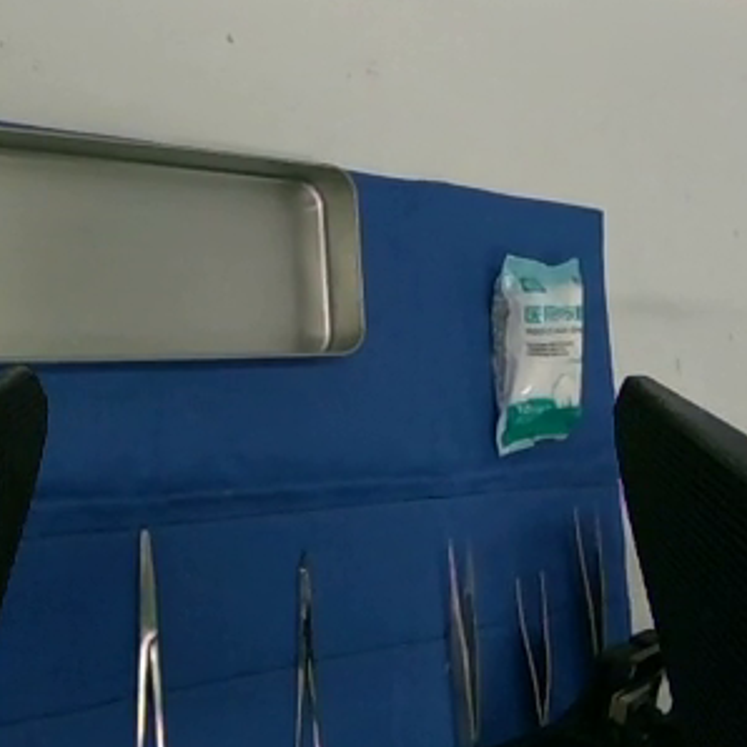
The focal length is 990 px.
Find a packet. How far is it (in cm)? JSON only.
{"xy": [537, 352], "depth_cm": 51.5}
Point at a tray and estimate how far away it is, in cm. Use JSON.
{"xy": [106, 251], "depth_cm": 41.3}
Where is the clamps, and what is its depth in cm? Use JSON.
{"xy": [149, 635], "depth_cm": 39.5}
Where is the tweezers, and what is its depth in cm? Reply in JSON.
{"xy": [540, 693], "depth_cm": 51.2}
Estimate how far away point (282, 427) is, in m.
0.45
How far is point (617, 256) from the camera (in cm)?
60.5
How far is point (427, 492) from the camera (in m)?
0.49
